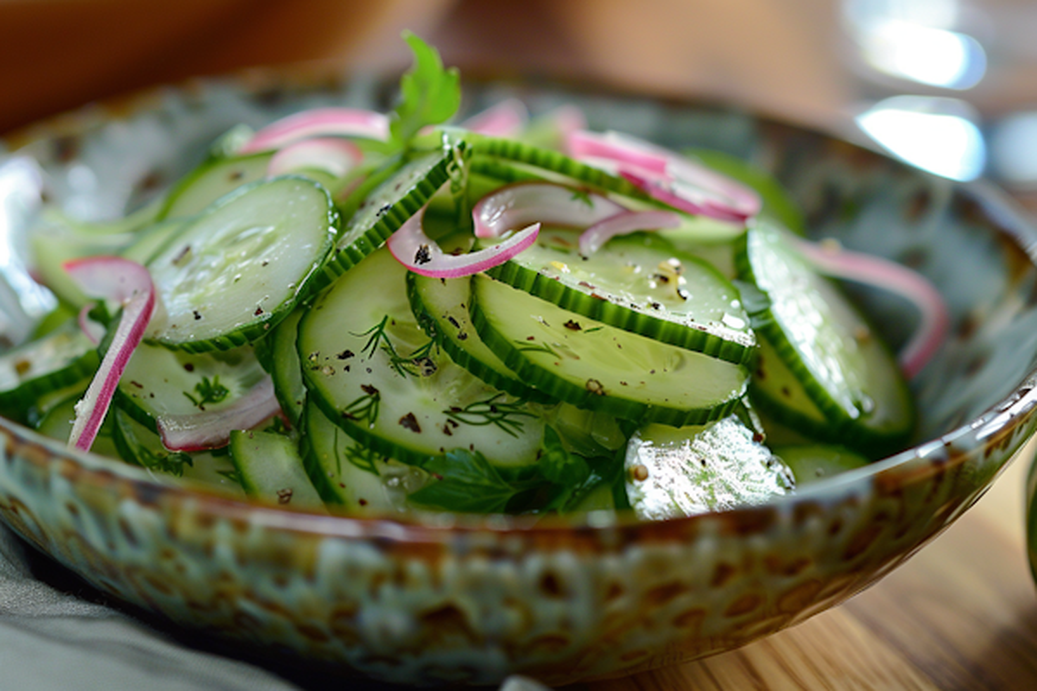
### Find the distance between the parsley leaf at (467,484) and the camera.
226 mm, roughly.

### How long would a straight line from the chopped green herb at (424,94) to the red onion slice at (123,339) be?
Straight line: 78 mm.

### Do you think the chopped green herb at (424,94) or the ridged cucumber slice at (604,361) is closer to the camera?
The nearer one is the ridged cucumber slice.

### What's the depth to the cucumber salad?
238 mm, roughly.

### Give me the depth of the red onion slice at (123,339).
244 mm, roughly.

